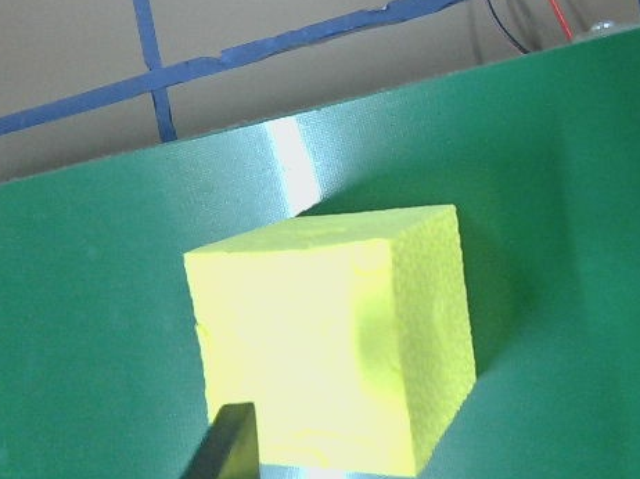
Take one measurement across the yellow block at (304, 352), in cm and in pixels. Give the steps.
True size ≈ 7.9 cm
Edges: (203, 364), (469, 333)
Apparent size = √((469 - 203)² + (364 - 333)²) = 268 px
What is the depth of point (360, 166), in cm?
21.6
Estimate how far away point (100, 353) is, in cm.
26.4
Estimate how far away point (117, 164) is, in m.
0.252
